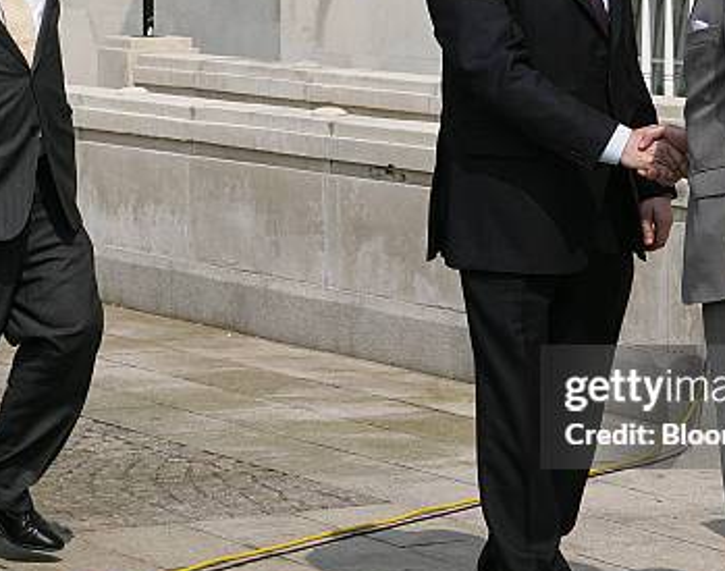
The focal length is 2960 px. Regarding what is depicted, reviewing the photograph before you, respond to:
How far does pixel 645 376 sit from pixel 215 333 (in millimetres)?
3199

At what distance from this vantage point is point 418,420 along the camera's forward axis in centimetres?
1036

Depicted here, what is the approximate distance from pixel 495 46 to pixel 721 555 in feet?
6.21

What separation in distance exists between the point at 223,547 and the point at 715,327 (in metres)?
2.29

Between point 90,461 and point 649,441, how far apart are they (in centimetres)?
181

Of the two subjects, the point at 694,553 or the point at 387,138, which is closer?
the point at 694,553

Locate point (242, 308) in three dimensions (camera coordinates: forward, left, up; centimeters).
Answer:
(1241, 50, -10)

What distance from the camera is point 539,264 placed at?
6766mm

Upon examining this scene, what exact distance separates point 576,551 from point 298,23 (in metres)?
12.3

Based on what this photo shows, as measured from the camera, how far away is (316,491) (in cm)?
905

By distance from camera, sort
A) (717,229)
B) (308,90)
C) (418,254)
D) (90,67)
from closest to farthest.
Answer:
1. (717,229)
2. (418,254)
3. (308,90)
4. (90,67)

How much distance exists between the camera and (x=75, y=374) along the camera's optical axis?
802 centimetres

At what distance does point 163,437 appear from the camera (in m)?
10.1

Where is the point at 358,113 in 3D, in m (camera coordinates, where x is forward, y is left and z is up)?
(14.28, 0.02, 0.83)

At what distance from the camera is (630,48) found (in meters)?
6.95

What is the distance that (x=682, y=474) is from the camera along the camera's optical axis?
9.08 m

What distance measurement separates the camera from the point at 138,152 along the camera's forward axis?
1299 cm

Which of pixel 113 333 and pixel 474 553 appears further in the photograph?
pixel 113 333

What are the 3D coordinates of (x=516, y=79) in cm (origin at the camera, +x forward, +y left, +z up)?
(663, -34, 46)

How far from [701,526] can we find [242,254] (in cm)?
440

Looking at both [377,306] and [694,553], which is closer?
[694,553]

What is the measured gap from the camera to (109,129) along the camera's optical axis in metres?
13.2

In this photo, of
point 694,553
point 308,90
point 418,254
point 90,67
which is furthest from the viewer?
point 90,67
